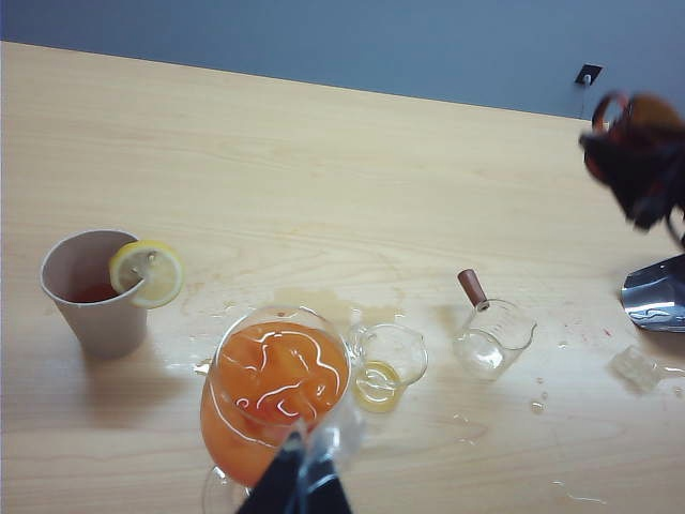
I want to know how far point (468, 90) is from the camera. Give it in inches. No need to be exact. Spell it out. Eighty-three inches
Tell me: point (435, 150) or point (489, 65), which is nearer the camera? Point (435, 150)
Please report the distance between the lens and point (206, 351). Give it in inches. No need to be exact. Spell it out. Seventeen inches
